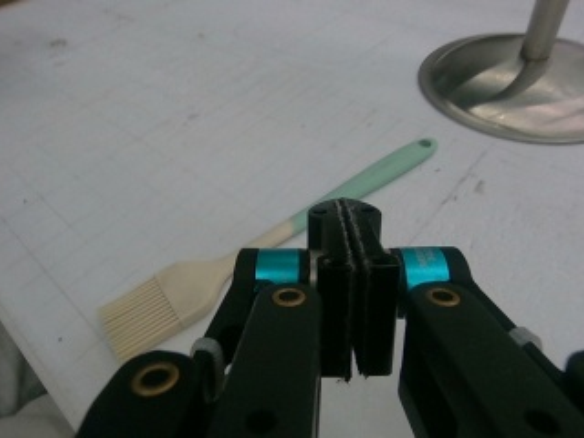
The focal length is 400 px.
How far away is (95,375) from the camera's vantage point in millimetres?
165

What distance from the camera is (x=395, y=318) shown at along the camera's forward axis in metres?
0.08

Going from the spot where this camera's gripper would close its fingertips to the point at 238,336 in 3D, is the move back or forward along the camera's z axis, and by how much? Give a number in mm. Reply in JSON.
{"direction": "back", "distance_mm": 36}

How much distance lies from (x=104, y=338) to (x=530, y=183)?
227 millimetres

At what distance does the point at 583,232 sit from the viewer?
0.19 meters

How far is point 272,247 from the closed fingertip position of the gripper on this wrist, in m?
0.09

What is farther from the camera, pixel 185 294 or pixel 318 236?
pixel 185 294

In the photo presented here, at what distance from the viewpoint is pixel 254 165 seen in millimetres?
246

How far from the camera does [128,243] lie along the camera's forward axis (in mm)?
213

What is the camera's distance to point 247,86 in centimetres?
31.2

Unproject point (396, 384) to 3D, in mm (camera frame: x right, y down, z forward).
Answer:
(40, 63, 150)

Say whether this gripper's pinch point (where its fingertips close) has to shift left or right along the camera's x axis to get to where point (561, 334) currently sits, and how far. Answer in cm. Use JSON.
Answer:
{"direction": "right", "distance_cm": 9.6}

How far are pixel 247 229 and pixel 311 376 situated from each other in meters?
0.16

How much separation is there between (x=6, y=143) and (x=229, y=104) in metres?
0.17

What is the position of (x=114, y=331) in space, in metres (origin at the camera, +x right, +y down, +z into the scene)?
(-0.079, 0.050, 0.178)

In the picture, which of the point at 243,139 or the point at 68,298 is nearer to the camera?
the point at 68,298

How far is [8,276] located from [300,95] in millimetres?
215

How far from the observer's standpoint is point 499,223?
19.5cm

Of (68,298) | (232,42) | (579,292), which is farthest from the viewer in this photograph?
(232,42)

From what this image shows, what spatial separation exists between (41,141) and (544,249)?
327mm

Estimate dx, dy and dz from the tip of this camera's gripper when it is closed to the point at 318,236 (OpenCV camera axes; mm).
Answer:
(-4, -4, -14)

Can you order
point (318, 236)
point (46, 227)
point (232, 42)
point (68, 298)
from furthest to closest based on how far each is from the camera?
point (232, 42) > point (46, 227) > point (68, 298) > point (318, 236)

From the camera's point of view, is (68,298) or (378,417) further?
(68,298)

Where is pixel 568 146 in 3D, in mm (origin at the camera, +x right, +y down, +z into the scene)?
(162, -42, 227)

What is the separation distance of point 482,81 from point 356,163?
0.396 ft

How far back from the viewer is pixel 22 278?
20.4 cm

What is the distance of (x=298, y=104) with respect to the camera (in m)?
0.29
